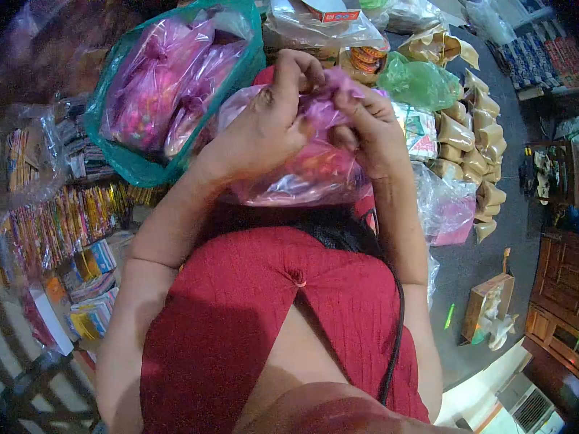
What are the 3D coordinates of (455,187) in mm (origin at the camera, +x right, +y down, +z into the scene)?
(652, -120, 696)

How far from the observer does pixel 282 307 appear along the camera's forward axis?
0.543ft

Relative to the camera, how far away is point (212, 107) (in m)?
0.25

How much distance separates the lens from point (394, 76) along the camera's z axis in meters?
0.62

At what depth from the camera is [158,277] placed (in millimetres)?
207

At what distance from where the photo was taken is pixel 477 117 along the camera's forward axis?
2.045ft

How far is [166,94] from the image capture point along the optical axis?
0.24 m

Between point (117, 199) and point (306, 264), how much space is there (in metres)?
0.63

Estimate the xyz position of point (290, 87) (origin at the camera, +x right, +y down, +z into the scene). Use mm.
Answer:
(1, -100, 151)

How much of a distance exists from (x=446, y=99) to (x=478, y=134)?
0.651 ft

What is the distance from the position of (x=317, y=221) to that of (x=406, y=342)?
22.0 cm

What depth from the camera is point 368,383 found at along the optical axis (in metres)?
0.13

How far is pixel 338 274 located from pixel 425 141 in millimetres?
748

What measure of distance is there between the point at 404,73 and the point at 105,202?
1056 millimetres

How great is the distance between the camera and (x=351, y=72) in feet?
2.16

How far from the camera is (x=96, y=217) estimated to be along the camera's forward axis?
1.366 ft

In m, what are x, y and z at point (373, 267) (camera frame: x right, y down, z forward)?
(0.094, 0.056, 0.232)

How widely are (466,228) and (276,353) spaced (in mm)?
1052
